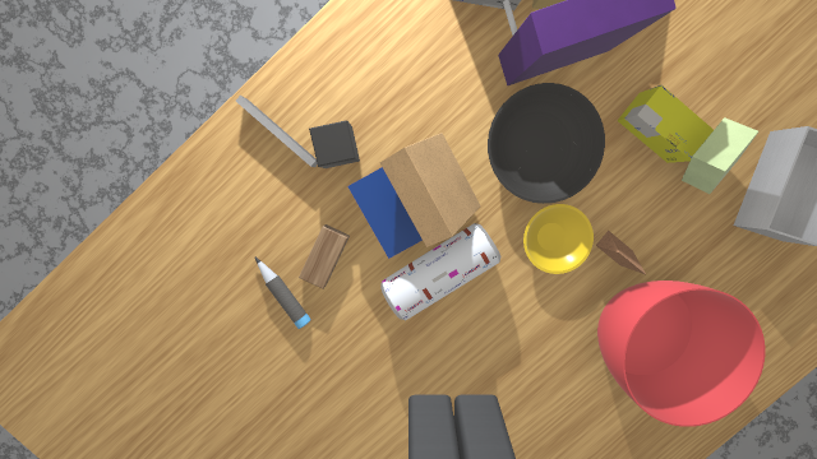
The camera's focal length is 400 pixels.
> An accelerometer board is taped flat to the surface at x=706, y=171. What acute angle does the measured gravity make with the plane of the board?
1 degree
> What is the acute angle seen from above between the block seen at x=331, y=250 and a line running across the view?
64 degrees
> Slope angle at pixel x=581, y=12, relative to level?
0 degrees
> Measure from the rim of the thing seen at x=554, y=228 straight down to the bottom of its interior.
2 cm
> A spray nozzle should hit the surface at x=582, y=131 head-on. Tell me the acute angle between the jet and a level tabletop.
42 degrees
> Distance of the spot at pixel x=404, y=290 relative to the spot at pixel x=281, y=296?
15 cm
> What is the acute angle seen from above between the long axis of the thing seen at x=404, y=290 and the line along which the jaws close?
32 degrees
